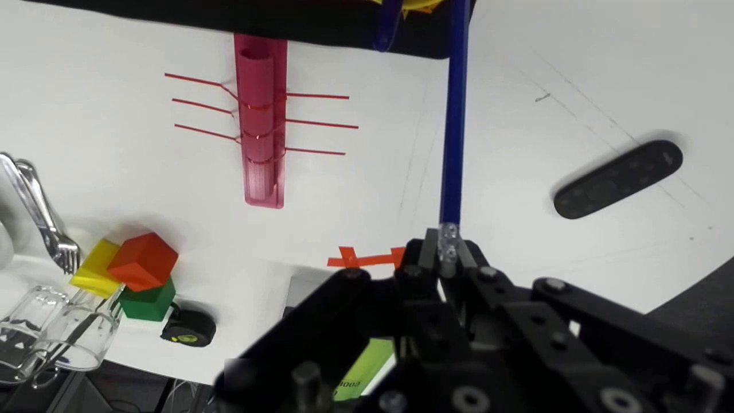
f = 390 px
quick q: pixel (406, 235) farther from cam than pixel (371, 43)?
Yes.
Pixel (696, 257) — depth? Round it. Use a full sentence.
From the lens, pixel (696, 257) is about 47 centimeters away.
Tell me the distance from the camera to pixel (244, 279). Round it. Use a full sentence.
Along the camera's viewing axis, pixel (244, 279) is 55 centimeters out.
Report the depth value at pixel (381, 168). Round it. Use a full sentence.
By my estimate, pixel (381, 168) is 41 centimeters from the camera.
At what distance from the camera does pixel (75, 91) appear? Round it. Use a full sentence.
Pixel (75, 91) is at a depth of 37 centimeters.
